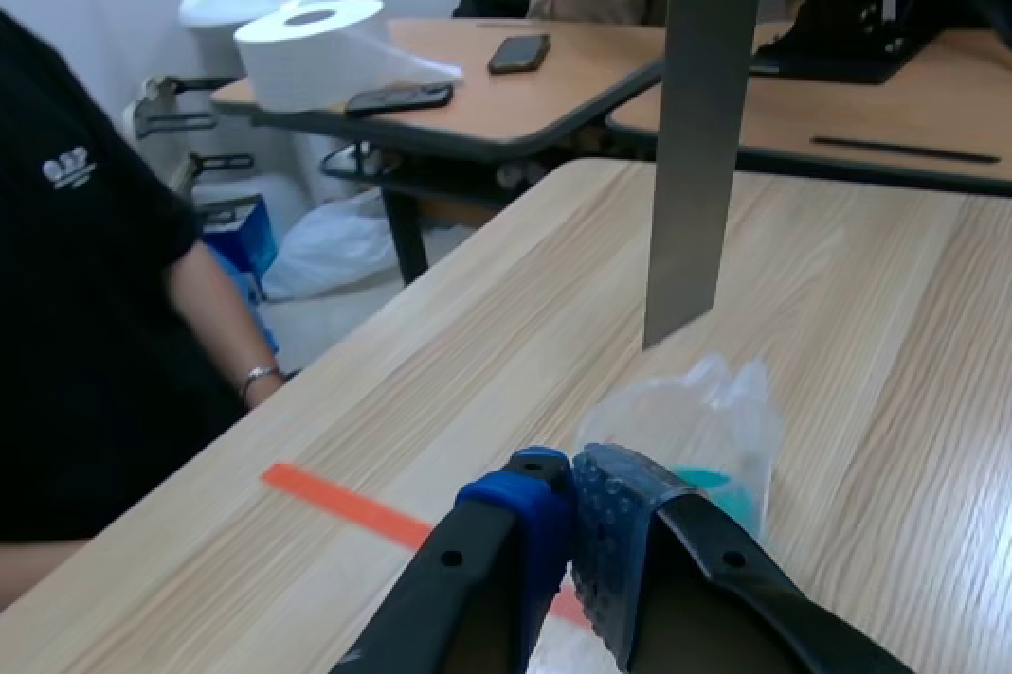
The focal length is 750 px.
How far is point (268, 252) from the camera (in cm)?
230.6
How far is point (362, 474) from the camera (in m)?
0.491
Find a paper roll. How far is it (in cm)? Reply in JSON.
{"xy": [319, 53], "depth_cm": 106.4}
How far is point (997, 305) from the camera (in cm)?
52.5
